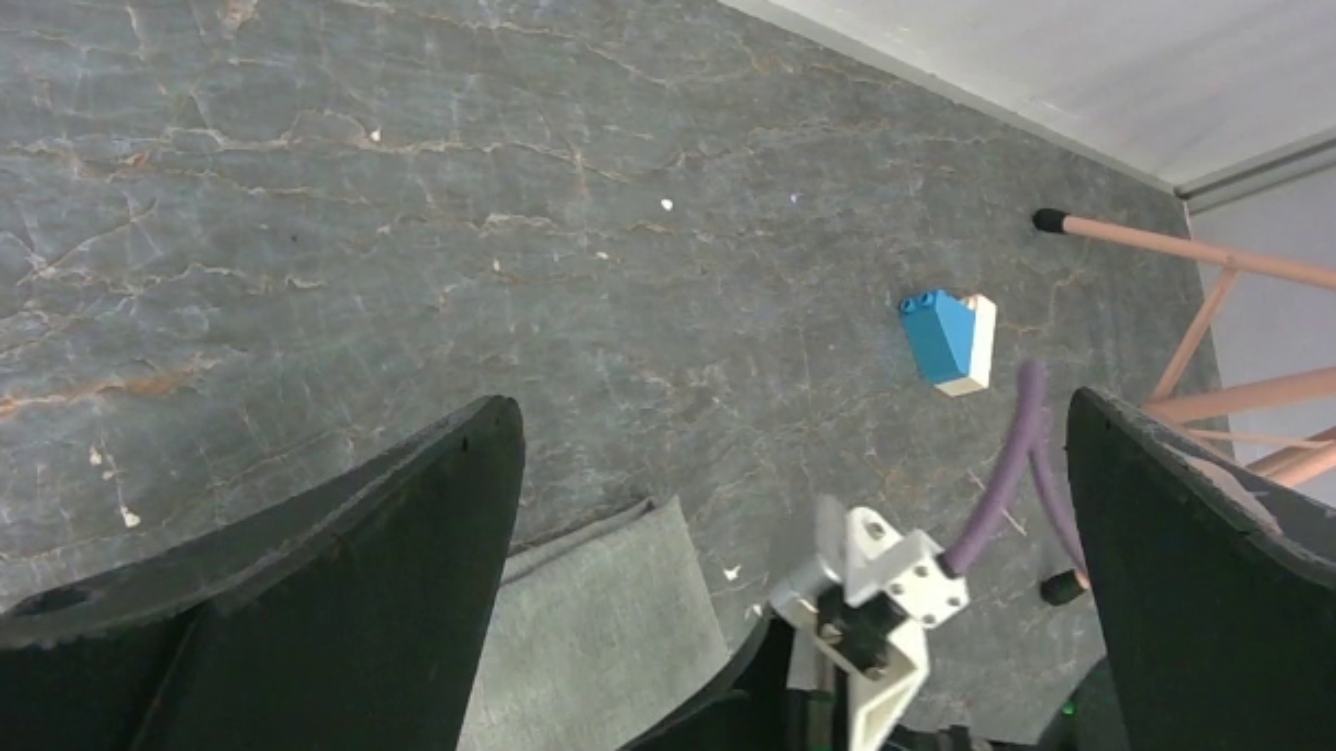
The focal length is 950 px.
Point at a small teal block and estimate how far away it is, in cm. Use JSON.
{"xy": [939, 321], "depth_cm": 61.8}
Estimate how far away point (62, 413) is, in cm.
33.1
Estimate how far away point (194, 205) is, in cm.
37.6
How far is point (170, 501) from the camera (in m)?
0.344
